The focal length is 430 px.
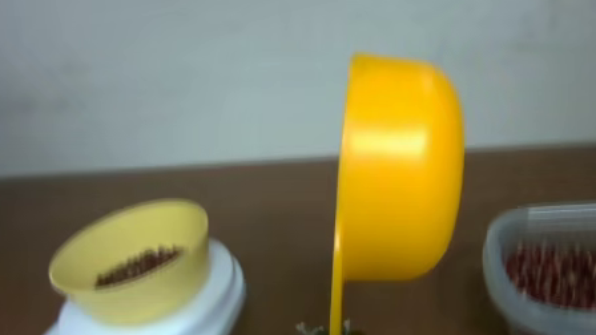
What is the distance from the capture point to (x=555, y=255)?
11.35 inches

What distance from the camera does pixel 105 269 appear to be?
15.20 inches

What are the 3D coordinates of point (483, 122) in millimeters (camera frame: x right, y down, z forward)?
(256, -62, 576)

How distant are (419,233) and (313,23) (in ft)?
1.722

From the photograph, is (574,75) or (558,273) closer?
(558,273)

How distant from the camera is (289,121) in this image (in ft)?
2.135

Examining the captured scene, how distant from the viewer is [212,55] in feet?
2.092

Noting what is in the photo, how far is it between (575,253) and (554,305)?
0.193 ft

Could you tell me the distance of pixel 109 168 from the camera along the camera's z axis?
0.779 metres

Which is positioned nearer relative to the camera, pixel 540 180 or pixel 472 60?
pixel 540 180

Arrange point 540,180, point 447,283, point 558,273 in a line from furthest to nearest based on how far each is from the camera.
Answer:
point 540,180
point 447,283
point 558,273

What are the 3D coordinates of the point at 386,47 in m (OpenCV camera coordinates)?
(0.117, -0.158, 0.568)

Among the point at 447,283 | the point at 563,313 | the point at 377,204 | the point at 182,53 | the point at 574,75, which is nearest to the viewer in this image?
the point at 377,204

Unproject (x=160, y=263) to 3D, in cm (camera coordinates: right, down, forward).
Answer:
(-11.6, 8.3, 37.8)

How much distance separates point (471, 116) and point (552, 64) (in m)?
0.117

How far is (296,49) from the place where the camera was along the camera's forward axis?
60.1cm

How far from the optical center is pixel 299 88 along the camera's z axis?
2.045 feet

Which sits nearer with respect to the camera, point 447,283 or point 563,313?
point 563,313

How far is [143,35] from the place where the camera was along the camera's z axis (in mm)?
652

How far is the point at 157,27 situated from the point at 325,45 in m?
0.241

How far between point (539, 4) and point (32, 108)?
30.62 inches

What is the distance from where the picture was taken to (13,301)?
46.5 centimetres

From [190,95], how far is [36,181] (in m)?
0.340
